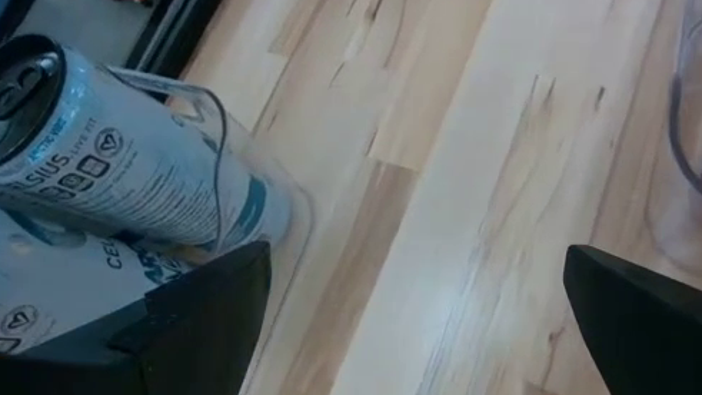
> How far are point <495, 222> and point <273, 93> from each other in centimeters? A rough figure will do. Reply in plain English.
The distance of point <495, 222> from point <273, 93> is about 19 centimetres.
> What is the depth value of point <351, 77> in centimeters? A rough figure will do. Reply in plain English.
Seen from the camera, point <351, 77> lies at a depth of 32 centimetres.
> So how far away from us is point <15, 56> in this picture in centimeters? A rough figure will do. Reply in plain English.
Relative to the camera, point <15, 56> sits at a depth of 18 centimetres.
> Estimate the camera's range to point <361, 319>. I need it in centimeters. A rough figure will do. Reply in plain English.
Point <361, 319> lies at roughly 26 centimetres from the camera.
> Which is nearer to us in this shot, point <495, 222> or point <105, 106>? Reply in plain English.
Of point <495, 222> and point <105, 106>, the lower depth value goes to point <105, 106>.
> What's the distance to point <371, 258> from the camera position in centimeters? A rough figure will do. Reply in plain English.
Point <371, 258> is at a depth of 27 centimetres.
